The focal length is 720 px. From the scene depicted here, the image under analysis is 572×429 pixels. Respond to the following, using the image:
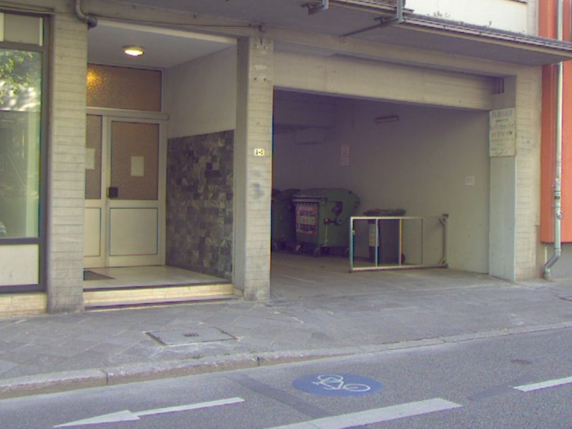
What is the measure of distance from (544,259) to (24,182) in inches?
342

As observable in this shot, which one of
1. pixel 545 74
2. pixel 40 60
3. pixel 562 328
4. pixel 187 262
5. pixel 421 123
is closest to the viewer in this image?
pixel 40 60

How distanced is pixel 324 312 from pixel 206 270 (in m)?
2.10

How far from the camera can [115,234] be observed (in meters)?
11.0

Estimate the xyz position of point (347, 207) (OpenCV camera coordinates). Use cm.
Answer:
(133, -16, 1568)

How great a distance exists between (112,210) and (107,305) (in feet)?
9.45

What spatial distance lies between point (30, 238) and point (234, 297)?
2.71 metres

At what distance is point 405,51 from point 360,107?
4.89 meters

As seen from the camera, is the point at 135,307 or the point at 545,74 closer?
the point at 135,307

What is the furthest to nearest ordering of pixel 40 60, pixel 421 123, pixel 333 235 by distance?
pixel 333 235 > pixel 421 123 > pixel 40 60

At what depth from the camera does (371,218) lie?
47.4 feet

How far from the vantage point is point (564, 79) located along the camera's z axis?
1274cm

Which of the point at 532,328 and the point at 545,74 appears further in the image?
the point at 545,74

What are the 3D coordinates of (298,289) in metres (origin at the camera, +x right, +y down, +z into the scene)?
(0.15, 0.99, 10.05)

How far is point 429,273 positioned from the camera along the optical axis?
39.0 feet

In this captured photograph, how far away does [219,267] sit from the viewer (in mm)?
9900

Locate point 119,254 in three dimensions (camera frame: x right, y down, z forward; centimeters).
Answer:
(-262, 61, 1109)

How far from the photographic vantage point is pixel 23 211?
27.9ft

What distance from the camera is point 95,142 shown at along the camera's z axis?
10.7 metres

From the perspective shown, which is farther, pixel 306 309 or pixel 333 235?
pixel 333 235

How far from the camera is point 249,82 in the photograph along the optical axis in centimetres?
943

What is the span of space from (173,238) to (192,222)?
48cm

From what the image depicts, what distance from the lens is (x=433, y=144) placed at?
46.0 feet
